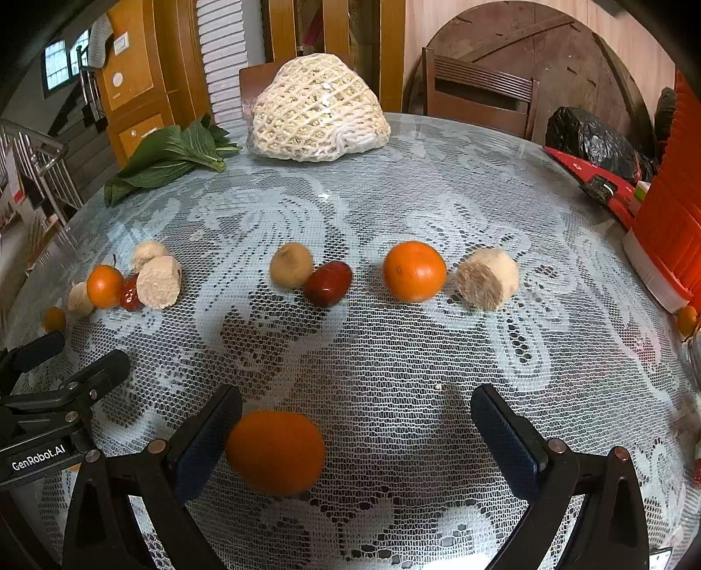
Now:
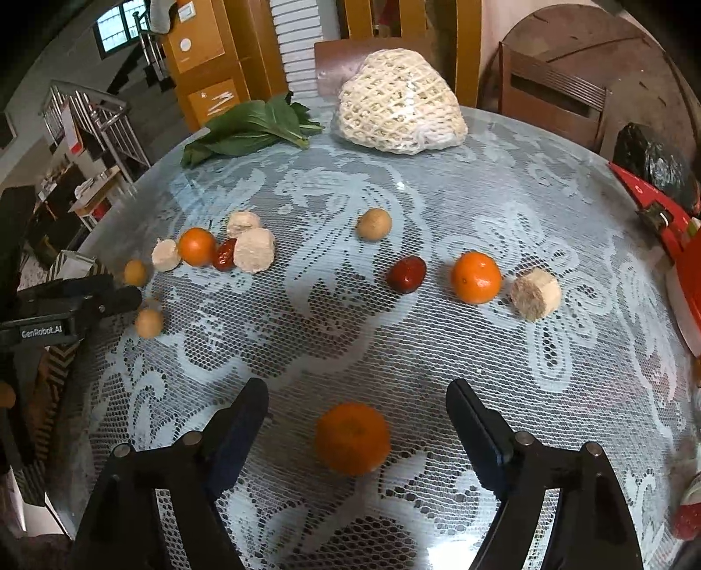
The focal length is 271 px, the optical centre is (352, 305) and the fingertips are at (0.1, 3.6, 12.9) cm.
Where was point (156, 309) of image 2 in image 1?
[74, 362]
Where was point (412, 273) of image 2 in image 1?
[335, 280]
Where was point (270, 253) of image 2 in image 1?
[174, 283]
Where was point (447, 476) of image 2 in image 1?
[426, 521]
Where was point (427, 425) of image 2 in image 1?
[386, 465]
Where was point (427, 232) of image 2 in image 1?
[352, 236]
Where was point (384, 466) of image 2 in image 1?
[341, 524]
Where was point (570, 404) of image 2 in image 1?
[556, 399]
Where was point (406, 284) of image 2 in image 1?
[327, 294]
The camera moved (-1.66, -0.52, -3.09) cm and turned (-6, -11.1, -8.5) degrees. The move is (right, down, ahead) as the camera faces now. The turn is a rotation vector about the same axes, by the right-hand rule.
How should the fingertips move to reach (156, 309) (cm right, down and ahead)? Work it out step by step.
In image 1: (74, 362)
Lens distortion: too large to triangulate
Depth by eye: about 19.2 cm
Right of the camera: about -17.2 cm
Down from the camera: about 0.4 cm
Offset = (right, down, depth) - fingertips = (-17.2, 0.4, 19.2) - (0.1, 3.6, 12.9) = (-17.3, -3.2, 6.3) cm
Between the fingers? no
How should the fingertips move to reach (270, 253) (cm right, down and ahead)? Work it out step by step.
In image 1: (174, 283)
Lens distortion: too large to triangulate
Depth by eye: about 18.5 cm
Right of the camera: about -5.9 cm
Down from the camera: about -3.8 cm
Offset = (right, down, depth) - fingertips = (-5.9, -3.8, 18.5) - (0.1, 3.6, 12.9) = (-6.0, -7.4, 5.6) cm
Between the fingers? no
